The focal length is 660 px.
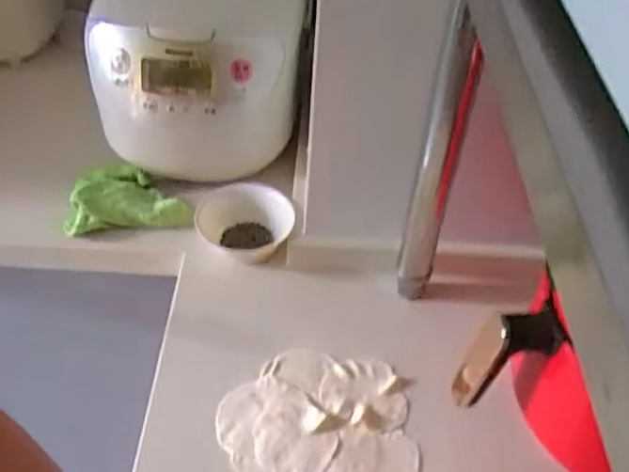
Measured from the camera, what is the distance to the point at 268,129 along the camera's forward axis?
0.782 m

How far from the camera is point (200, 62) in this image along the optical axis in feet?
2.382

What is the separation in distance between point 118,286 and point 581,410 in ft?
1.713

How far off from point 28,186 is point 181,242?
12.13 inches

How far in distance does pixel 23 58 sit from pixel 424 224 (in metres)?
0.687

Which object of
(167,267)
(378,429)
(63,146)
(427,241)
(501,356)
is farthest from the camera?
(63,146)

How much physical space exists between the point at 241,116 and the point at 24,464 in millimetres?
484

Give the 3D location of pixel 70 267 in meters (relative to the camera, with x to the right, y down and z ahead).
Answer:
(-0.295, 0.038, 0.796)

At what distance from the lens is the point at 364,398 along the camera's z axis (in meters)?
0.649

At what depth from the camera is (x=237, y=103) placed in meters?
0.762

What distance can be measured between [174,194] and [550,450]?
50.6 cm

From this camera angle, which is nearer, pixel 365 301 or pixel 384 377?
pixel 384 377

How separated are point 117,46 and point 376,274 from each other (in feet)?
1.269

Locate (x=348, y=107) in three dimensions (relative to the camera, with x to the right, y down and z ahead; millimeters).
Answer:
(35, -133, 682)

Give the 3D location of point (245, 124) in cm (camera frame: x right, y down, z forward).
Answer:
(-8.2, -13.2, 78.1)

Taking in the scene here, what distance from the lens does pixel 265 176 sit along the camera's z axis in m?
0.823

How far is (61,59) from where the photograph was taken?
982mm

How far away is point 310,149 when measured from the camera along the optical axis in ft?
2.518

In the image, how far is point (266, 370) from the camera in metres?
0.666

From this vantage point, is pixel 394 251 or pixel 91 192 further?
pixel 91 192

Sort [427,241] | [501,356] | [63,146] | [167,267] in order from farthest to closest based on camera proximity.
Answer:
[63,146], [167,267], [427,241], [501,356]

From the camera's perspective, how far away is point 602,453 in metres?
0.567

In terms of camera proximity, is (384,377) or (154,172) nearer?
(384,377)
